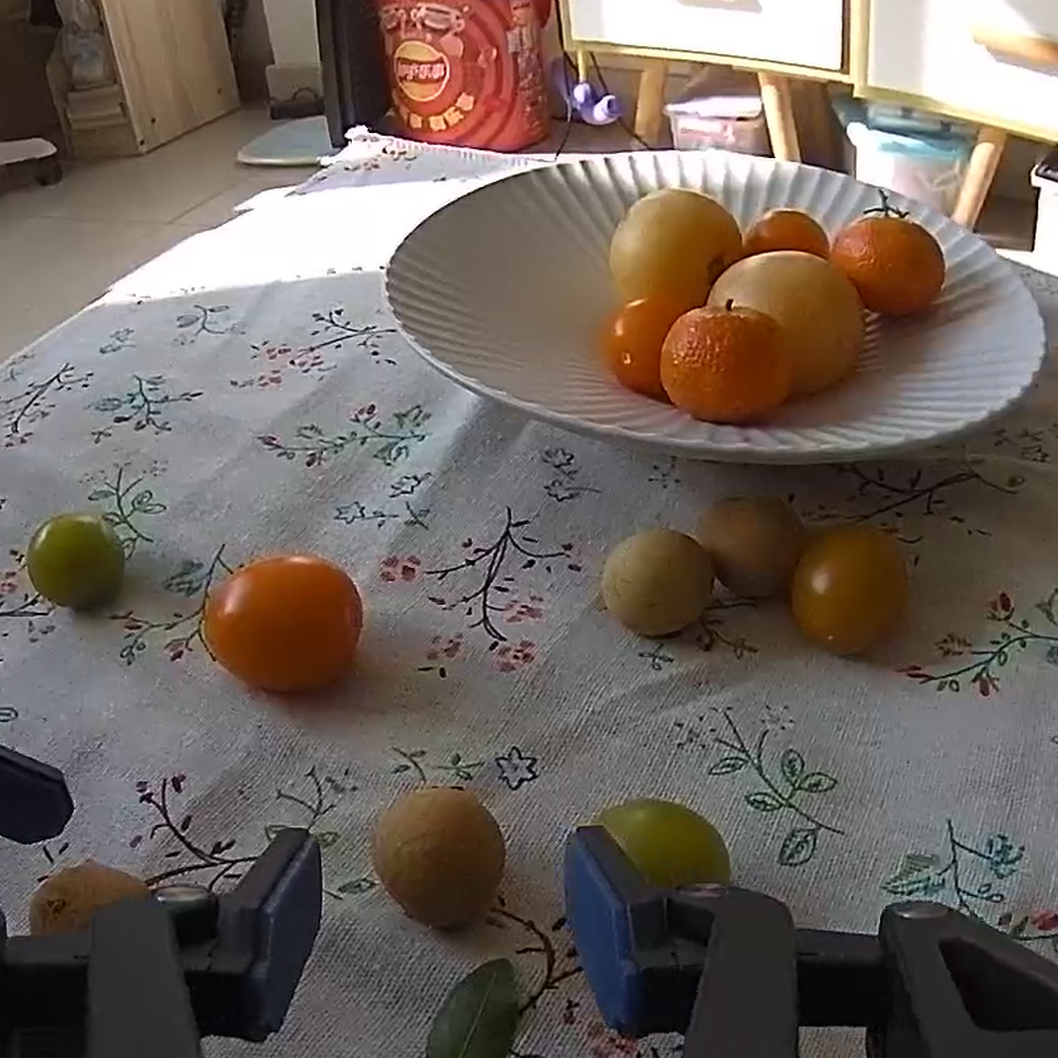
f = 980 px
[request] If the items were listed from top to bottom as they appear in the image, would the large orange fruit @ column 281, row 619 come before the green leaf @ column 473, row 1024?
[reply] Yes.
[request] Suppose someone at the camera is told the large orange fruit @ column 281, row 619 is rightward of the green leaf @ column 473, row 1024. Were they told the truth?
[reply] No.
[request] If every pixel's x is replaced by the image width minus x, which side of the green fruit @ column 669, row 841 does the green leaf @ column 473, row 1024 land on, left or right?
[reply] Right.
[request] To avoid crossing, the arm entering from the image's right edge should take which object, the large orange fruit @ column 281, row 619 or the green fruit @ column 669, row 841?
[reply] The green fruit.
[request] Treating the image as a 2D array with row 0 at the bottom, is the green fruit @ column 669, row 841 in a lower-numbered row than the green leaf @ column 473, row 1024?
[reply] No.
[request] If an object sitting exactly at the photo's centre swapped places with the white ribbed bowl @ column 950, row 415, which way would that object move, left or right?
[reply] Right.
